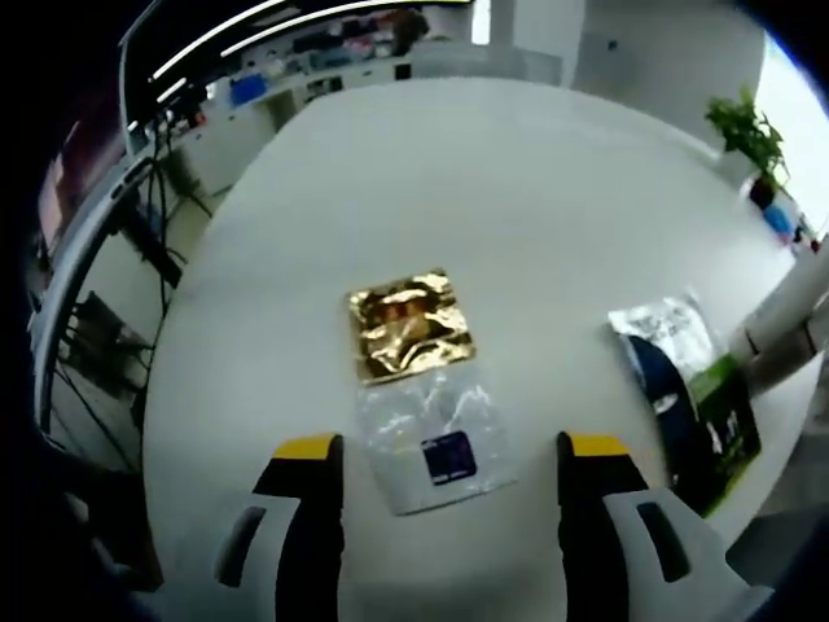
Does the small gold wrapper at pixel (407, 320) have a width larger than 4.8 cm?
yes
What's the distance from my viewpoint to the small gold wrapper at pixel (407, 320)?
155 mm
